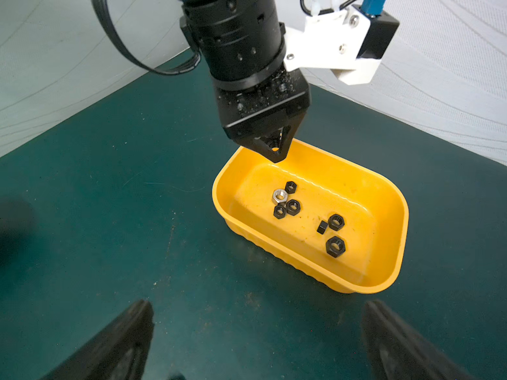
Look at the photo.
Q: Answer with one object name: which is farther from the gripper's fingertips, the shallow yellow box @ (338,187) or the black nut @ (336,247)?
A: The shallow yellow box
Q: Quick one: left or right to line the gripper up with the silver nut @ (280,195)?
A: Right
